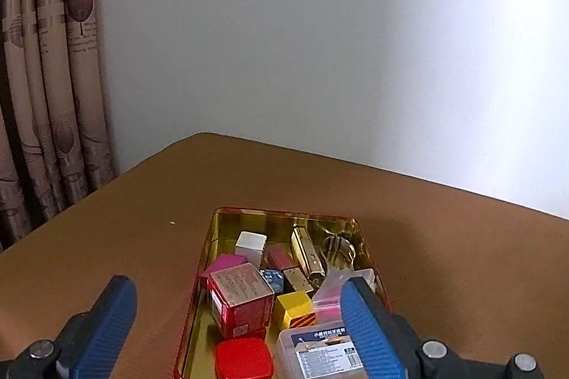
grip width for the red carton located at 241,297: 5.7 centimetres
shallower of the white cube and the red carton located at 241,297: The red carton
